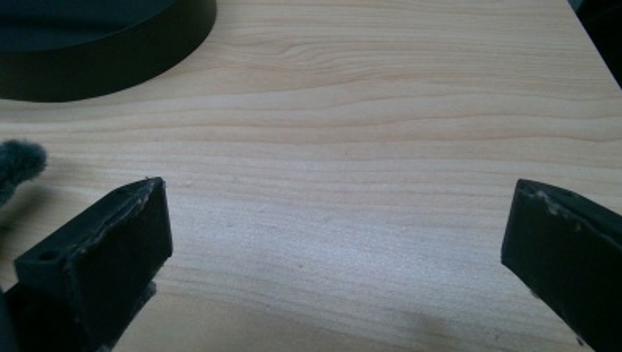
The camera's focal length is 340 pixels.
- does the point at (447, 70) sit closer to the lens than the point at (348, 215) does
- no
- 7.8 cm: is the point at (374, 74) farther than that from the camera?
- yes
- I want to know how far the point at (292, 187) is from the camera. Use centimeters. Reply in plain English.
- It's 14.4 cm away.
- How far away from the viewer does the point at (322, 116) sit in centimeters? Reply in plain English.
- Around 16.7 cm.
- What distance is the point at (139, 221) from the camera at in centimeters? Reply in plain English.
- The depth is 7.4 cm.
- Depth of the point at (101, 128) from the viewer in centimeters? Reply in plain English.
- It's roughly 16.3 cm from the lens.
